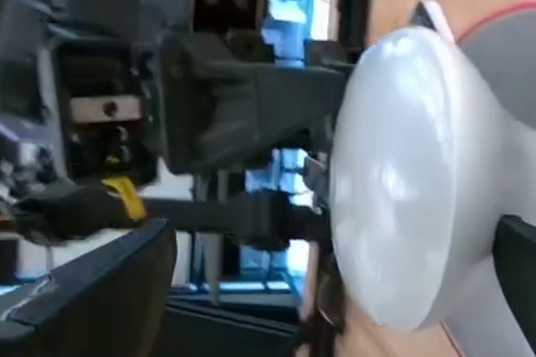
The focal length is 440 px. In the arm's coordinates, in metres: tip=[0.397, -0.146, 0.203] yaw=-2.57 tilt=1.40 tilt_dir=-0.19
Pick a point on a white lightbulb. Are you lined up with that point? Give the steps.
White lightbulb: pixel (407, 173)
Going straight down, the gripper lands at: (392, 238)
Error right in the picture ≈ 0.011 m
Error up in the picture ≈ 0.015 m
Picture right, in the arm's axes = (cos(yaw), sin(yaw)) = (cos(-2.57), sin(-2.57)) = (-0.841, -0.541)
Picture up, in the arm's axes = (-sin(yaw), cos(yaw)) = (0.541, -0.841)
Move = error right · picture right + error up · picture up = 0.011 · (-0.841, -0.541) + 0.015 · (0.541, -0.841) = (-0.001, -0.019) m
New position = tip + move = (0.397, -0.146) + (-0.001, -0.019) = (0.396, -0.165) m
Length of the move = √((-0.001)² + (-0.019)²) = 0.019 m
Lined up (within 0.02 m)? 0.019 < 0.02, so yes
